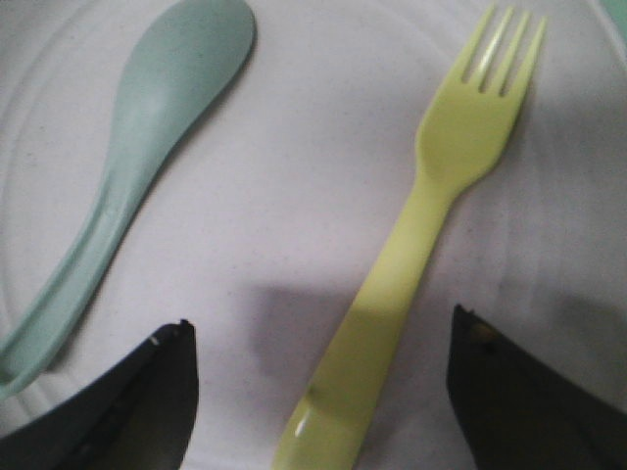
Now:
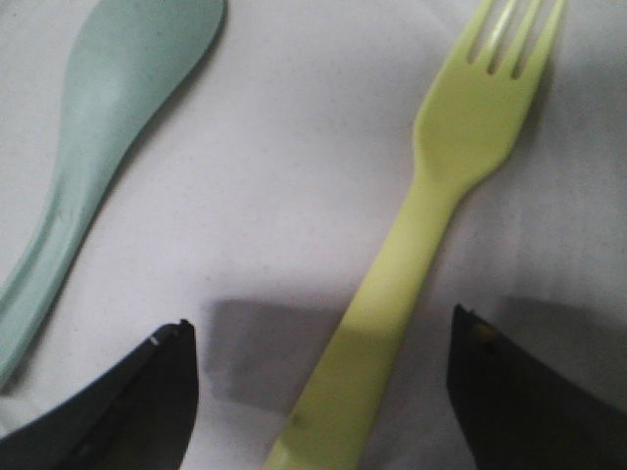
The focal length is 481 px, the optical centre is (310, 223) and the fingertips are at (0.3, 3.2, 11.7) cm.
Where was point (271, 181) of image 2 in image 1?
[291, 183]
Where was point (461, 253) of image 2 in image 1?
[457, 246]
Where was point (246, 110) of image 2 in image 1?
[271, 121]
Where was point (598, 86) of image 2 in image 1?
[573, 105]
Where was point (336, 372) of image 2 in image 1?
[347, 351]
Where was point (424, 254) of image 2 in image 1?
[424, 247]
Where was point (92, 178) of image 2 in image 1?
[136, 178]
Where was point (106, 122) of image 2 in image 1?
[151, 130]
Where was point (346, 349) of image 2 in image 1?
[356, 330]
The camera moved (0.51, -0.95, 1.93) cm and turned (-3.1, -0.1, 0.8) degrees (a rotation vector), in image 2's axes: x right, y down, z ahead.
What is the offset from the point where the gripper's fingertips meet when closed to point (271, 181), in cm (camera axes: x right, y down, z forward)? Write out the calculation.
In image 1: (291, 183)
Lens distortion: small
Without the rotation = (291, 183) rotated by (3.1, 0.1, -0.8) degrees = (291, 157)
Parallax in y = 157 − 181 = -24 px
Pixels from centre = 157 − 223 = -66 px
Depth = (focal length × move down − pixels from centre × move ahead) ÷ parallax = (481 × (-0.95) − (-66) × 1.93) ÷ (-24) = (-456.95 − (-127.38)) ÷ (-24) = -329.57 ÷ (-24) = 13.7 cm
Right of the camera = (x − centre x) × depth ÷ focal length = (271 − 310) × 13.7 ÷ 481 = -1.1 cm
Down from the camera = (y − centre y) × depth ÷ focal length = (181 − 223) × 13.7 ÷ 481 = -1.2 cm
From the fingertips = (right, down, depth) − fingertips = (-1.1, -1.2, 13.7) − (0.3, 3.2, 11.7) = (-1.4, -4.4, 2.0) cm
Between the fingers? no
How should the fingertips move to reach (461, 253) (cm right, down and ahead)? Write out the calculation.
In image 1: (457, 246)
Lens distortion: small
Without the rotation = (457, 246) rotated by (3.1, 0.1, -0.8) degrees = (458, 218)
Parallax in y = 218 − 253 = -35 px
Pixels from centre = 218 − 223 = -5 px
Depth = (focal length × move down − pixels from centre × move ahead) ÷ parallax = (481 × (-0.95) − (-5) × 1.93) ÷ (-35) = (-456.95 − (-9.65)) ÷ (-35) = -447.3 ÷ (-35) = 12.8 cm
Right of the camera = (x − centre x) × depth ÷ focal length = (461 − 310) × 12.8 ÷ 481 = 4.0 cm
Down from the camera = (y − centre y) × depth ÷ focal length = (253 − 223) × 12.8 ÷ 481 = 0.8 cm
From the fingertips = (right, down, depth) − fingertips = (4.0, 0.8, 12.8) − (0.3, 3.2, 11.7) = (3.7, -2.4, 1.1) cm
Between the fingers? no
